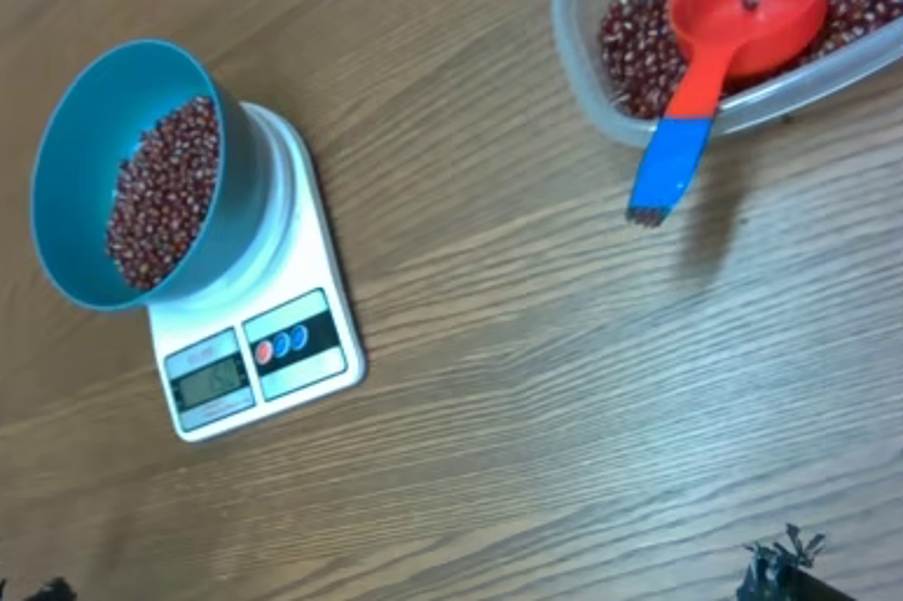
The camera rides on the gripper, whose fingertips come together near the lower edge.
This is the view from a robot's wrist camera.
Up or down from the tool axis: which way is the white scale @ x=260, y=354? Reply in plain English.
In the tool frame, the vertical direction toward the white scale @ x=260, y=354 is down.

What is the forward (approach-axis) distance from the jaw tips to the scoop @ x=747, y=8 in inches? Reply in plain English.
Along the tool axis, the scoop @ x=747, y=8 sits beyond the tool tip by 12 in.

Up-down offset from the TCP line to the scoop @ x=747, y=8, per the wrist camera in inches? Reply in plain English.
The up/down move of the end effector in its own frame that lines it up with the scoop @ x=747, y=8 is 2 in up.

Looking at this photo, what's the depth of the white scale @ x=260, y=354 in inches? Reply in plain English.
The picture puts the white scale @ x=260, y=354 at a depth of 19 in.

